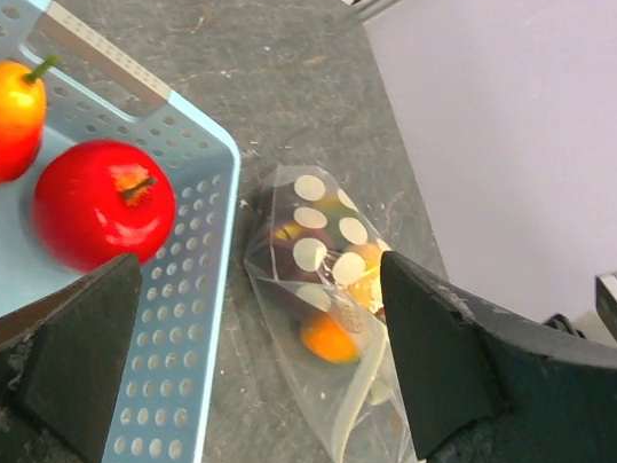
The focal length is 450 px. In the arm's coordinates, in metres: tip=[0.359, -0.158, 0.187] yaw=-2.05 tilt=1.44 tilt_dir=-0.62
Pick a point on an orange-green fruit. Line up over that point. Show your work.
Orange-green fruit: pixel (324, 338)
Going straight down, the gripper lands at: (37, 336)
Gap right in the image ≈ 0.233 m
Gap up in the image ≈ 0.029 m
Image right, in the arm's axes = (cos(yaw), sin(yaw)) = (cos(-2.05), sin(-2.05)) = (-0.461, -0.887)
Image up, in the arm's axes = (-sin(yaw), cos(yaw)) = (0.887, -0.461)
Move = gap right × image right + gap up × image up = 0.233 × (-0.461, -0.887) + 0.029 × (0.887, -0.461) = (-0.082, -0.220) m
Target = tip + move = (0.359, -0.158) + (-0.082, -0.220) = (0.277, -0.378) m
Length of the move = √((-0.082)² + (-0.220)²) = 0.235 m
Lined up before moving (within 0.02 m)? 0.235 ≥ 0.02, so no
